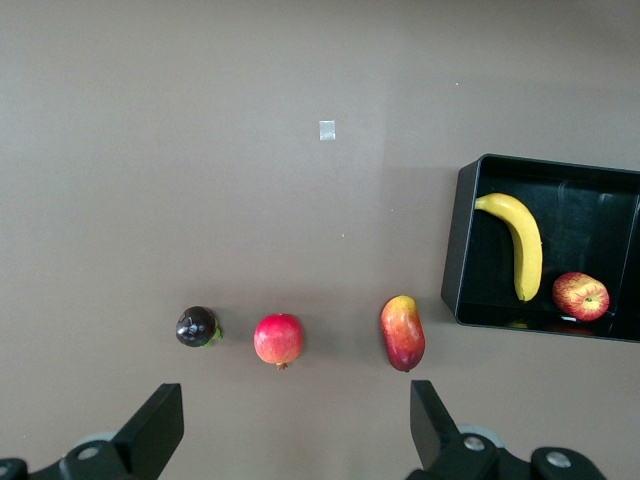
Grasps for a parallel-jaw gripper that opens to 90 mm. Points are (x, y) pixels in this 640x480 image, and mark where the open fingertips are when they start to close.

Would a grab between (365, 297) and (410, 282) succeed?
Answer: No

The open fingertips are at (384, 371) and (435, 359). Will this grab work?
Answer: No

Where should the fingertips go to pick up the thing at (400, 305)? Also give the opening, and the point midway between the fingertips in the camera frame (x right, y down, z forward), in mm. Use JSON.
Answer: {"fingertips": [[377, 339], [427, 327]], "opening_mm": 83, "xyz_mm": [127, 143, 622]}

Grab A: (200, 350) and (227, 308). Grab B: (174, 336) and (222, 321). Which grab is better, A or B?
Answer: B

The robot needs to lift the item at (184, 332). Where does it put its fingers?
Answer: [[179, 307], [218, 342]]

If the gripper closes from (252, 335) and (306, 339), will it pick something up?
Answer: Yes

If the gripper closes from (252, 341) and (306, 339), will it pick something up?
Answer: Yes

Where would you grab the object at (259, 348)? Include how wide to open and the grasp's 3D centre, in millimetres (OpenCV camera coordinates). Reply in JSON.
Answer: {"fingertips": [[251, 331], [306, 346]], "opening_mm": 90, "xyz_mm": [-70, 149, 610]}

